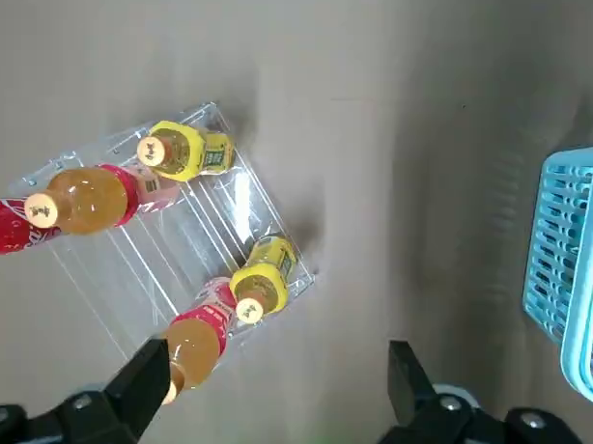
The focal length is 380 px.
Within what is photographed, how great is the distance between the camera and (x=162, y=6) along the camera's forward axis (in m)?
0.546

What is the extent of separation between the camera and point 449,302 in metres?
0.597

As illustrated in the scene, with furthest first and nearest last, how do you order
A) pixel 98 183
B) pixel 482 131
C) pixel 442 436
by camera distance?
pixel 482 131 > pixel 98 183 > pixel 442 436

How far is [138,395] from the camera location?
0.376ft

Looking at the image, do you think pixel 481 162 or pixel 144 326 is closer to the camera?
pixel 481 162

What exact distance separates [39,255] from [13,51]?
1.058 feet

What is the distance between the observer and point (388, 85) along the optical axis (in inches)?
21.38

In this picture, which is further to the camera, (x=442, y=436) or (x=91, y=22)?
(x=91, y=22)

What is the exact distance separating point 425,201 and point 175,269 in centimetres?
41.6

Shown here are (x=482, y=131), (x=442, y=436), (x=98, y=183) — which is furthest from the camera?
(x=482, y=131)

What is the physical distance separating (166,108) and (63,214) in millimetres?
311

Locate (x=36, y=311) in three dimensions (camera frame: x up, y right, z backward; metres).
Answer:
(-0.157, -0.457, -0.656)

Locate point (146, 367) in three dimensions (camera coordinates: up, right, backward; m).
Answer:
(-0.047, -0.048, -0.120)

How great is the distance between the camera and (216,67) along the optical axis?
556 millimetres

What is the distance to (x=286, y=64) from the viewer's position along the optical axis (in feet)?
1.800

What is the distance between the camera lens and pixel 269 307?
1.352 ft

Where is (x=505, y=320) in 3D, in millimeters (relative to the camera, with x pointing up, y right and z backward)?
(-160, 338, -596)

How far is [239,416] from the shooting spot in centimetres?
66.5

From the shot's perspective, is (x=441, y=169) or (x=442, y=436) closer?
(x=442, y=436)

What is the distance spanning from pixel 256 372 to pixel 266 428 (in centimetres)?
11.3

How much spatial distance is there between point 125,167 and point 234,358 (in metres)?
0.383

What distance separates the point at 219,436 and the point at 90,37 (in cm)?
69.9

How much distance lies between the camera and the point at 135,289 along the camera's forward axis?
2.079ft
